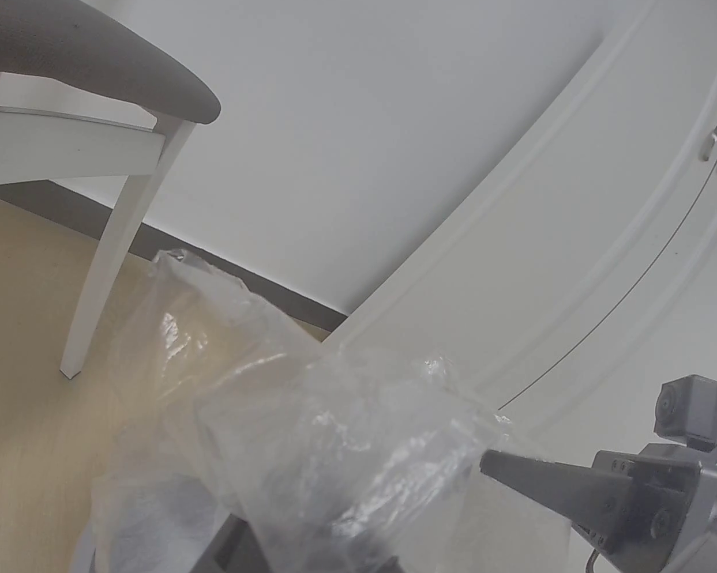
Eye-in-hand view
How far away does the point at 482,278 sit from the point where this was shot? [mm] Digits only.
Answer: 613
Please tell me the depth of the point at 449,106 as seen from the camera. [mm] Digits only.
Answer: 761
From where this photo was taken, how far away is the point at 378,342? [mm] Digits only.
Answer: 710
